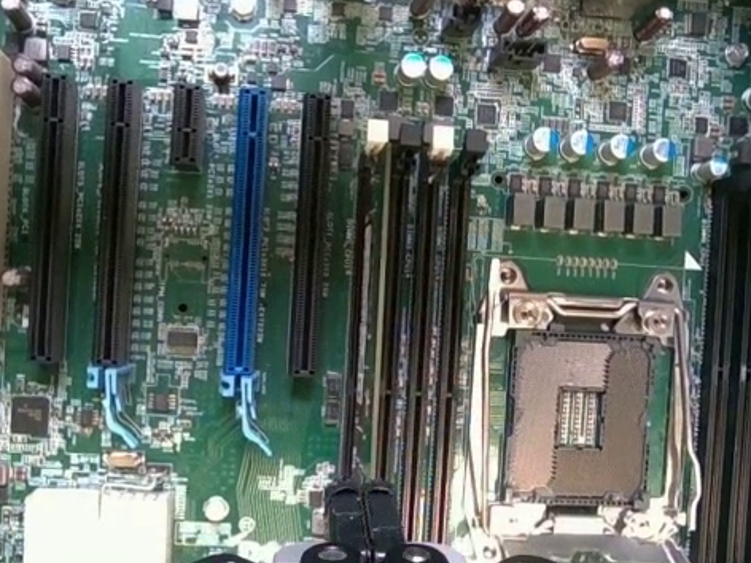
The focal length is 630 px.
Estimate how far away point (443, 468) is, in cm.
20.9
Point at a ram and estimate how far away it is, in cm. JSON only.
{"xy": [360, 306], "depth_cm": 20.7}
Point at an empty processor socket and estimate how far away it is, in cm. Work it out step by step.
Position in the image: (579, 403)
Edges: (574, 504), (583, 334)
Apparent span = sqrt((583 - 574)^2 + (504 - 334)^2) = 170 px
True span: about 5.8 cm
Depth = focal length * true span / apparent span = 630 * 5.8 / 170 = 21.5 cm
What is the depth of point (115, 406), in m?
0.190
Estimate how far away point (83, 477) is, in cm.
20.4
